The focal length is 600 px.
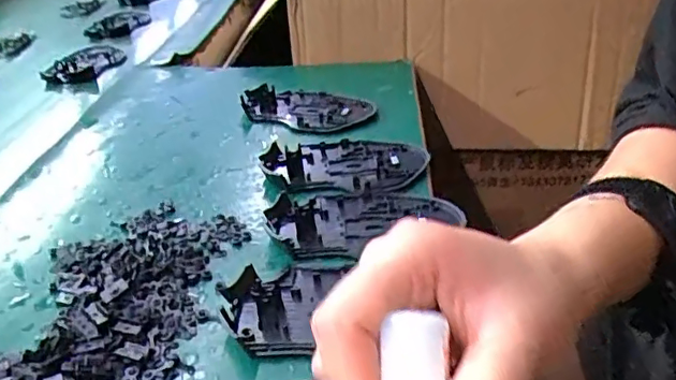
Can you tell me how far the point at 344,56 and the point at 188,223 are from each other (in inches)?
17.77

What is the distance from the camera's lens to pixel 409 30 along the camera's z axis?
62.2 cm

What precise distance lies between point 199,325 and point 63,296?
79 millimetres

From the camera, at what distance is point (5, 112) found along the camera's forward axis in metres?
0.642

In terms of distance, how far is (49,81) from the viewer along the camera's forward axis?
0.637 metres

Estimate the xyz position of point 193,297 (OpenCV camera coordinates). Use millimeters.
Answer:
(-77, 57, 317)

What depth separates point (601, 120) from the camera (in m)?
0.627

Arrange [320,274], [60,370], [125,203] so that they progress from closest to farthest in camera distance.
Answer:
[60,370], [320,274], [125,203]

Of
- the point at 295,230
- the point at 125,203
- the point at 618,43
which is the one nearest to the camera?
the point at 295,230

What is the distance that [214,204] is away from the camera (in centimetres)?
39.6

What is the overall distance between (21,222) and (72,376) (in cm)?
16.4

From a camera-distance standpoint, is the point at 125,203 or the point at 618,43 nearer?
the point at 125,203

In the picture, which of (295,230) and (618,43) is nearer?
(295,230)

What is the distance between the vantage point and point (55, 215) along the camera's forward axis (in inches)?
15.43

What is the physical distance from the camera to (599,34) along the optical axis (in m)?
0.597

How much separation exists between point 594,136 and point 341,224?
0.386 meters

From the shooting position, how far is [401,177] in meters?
0.414

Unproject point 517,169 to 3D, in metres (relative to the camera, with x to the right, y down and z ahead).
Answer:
(0.211, -0.025, 0.702)

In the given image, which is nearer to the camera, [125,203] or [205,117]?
[125,203]

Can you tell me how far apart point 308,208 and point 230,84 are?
0.812ft

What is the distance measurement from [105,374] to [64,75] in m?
0.458

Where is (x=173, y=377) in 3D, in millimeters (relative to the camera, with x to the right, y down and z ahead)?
(-75, 85, 270)

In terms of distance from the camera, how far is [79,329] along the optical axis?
11.19 inches
